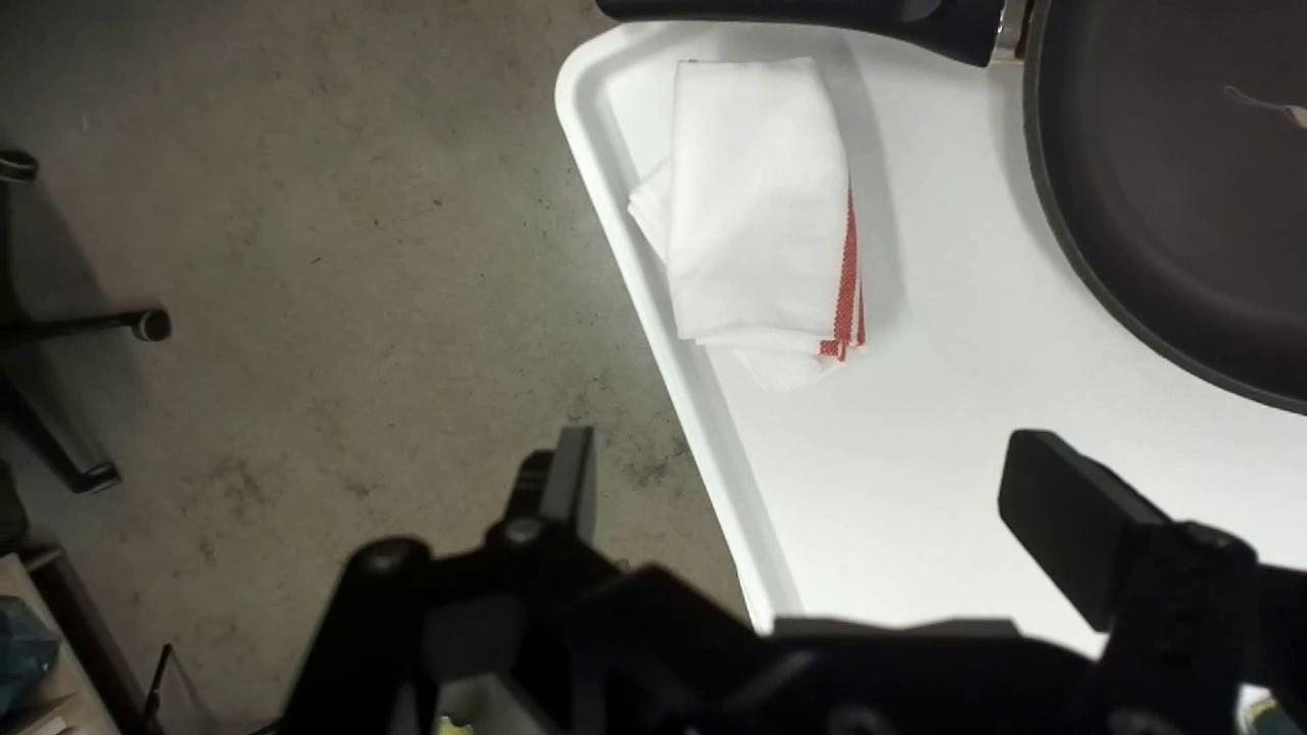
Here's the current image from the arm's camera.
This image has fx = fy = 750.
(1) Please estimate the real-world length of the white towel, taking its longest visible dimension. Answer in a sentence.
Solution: Physically, the white towel is about 0.177 meters in length.
